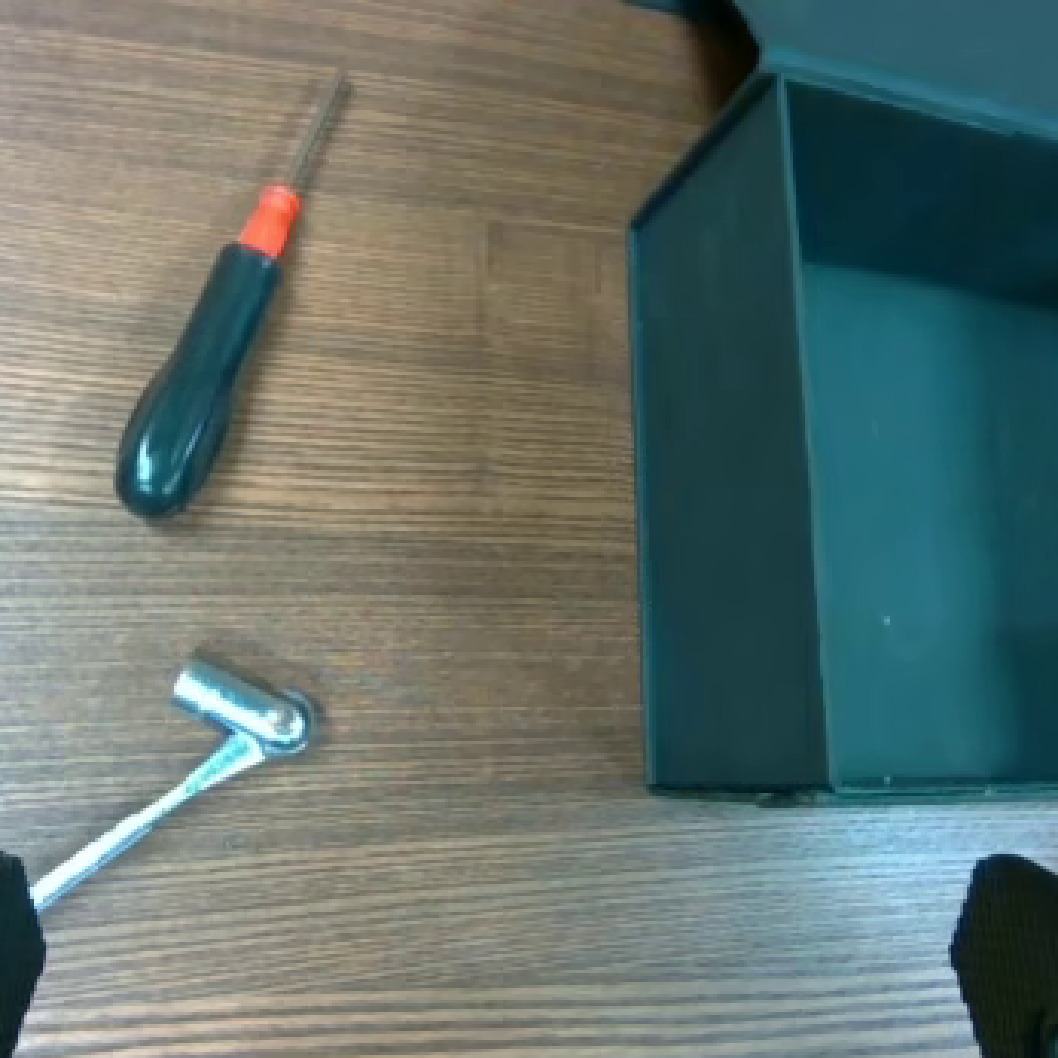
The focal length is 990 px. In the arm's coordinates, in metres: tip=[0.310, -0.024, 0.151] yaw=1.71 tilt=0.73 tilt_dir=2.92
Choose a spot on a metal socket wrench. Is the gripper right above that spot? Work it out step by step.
Metal socket wrench: at (263, 718)
Going straight down, the gripper lands at: (302, 821)
Offset right in the image ≈ -0.013 m
Offset up in the image ≈ 0.025 m
Image right, in the arm's axes = (cos(yaw), sin(yaw)) = (cos(1.71), sin(1.71)) = (-0.139, 0.990)
Image up, in the arm's axes = (-sin(yaw), cos(yaw)) = (-0.990, -0.139)
Move = offset right × image right + offset up × image up = -0.013 × (-0.139, 0.990) + 0.025 × (-0.990, -0.139) = (-0.023, -0.016) m
New position = tip + move = (0.310, -0.024) + (-0.023, -0.016) = (0.287, -0.040) m
Distance to move = √((-0.023)² + (-0.016)²) = 0.028 m
Lined up (within 0.02 m)? 0.028 ≥ 0.02, so no
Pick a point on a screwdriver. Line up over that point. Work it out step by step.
Screwdriver: at (175, 437)
Going straight down, the gripper lands at: (302, 821)
Offset right in the image ≈ -0.038 m
Offset up in the image ≈ 0.091 m
Image right, in the arm's axes = (cos(yaw), sin(yaw)) = (cos(1.71), sin(1.71)) = (-0.139, 0.990)
Image up, in the arm's axes = (-sin(yaw), cos(yaw)) = (-0.990, -0.139)
Move = offset right × image right + offset up × image up = -0.038 × (-0.139, 0.990) + 0.091 × (-0.990, -0.139) = (-0.085, -0.050) m
New position = tip + move = (0.310, -0.024) + (-0.085, -0.050) = (0.225, -0.074) m
Distance to move = √((-0.085)² + (-0.050)²) = 0.099 m
Lined up before the move (within 0.02 m)? 0.099 ≥ 0.02, so no
